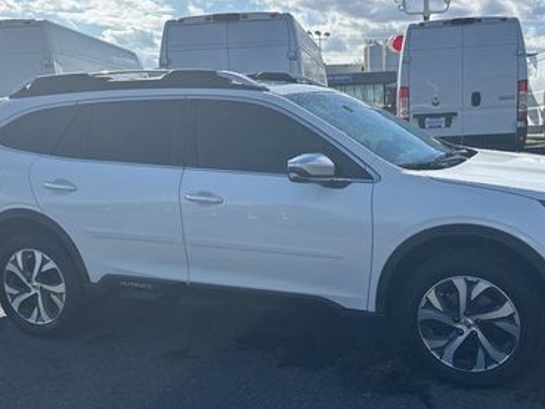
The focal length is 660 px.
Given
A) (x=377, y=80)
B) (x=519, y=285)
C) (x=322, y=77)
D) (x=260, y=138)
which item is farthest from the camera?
(x=377, y=80)

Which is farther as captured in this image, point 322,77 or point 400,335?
point 322,77

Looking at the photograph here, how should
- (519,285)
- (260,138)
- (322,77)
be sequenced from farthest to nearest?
1. (322,77)
2. (260,138)
3. (519,285)

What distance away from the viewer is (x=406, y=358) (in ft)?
13.2

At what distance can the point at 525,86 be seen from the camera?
10.8 metres

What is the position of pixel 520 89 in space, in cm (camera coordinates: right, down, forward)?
(411, -191, 1079)

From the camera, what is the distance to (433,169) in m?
3.90

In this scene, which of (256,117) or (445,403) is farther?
(256,117)

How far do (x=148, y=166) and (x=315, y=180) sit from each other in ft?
3.99

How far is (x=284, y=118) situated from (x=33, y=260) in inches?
81.3

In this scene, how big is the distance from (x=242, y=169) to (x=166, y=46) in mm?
7022

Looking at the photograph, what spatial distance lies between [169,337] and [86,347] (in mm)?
560

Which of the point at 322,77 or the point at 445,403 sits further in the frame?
the point at 322,77

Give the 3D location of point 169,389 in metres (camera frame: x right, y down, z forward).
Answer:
(-0.60, 1.08, 3.82)

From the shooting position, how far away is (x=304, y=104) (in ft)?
13.7

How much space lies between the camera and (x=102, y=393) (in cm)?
381

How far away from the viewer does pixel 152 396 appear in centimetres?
374

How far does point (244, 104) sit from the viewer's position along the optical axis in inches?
164

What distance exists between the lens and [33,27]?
10.3 m

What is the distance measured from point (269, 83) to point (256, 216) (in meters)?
1.20

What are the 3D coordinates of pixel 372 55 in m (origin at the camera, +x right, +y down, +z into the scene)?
(10.11, -14.93, 66.18)

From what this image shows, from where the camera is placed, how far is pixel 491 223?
3425 mm

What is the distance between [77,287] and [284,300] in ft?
5.02
